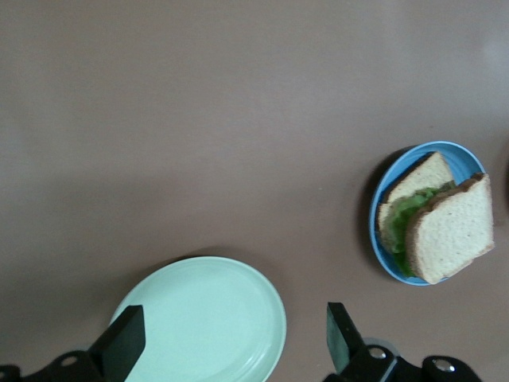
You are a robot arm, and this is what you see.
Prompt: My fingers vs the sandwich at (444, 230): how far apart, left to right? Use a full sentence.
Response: Taken left-right from the claw, the sandwich at (444, 230) is located 252 mm right.

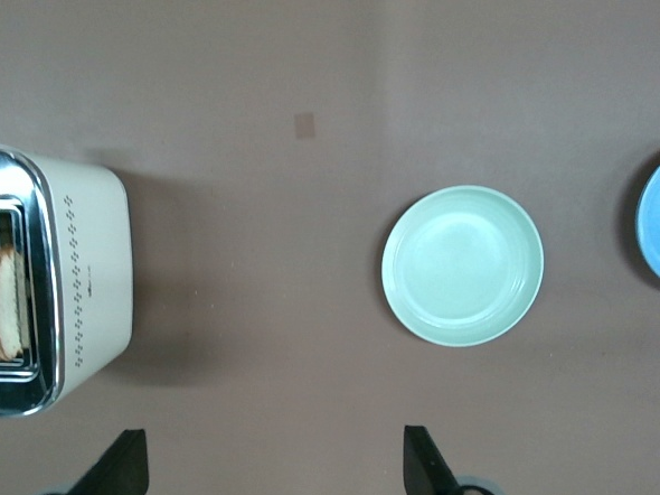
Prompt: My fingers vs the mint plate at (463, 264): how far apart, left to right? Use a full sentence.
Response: Taken left-right from the claw, the mint plate at (463, 264) is located 210 mm right.

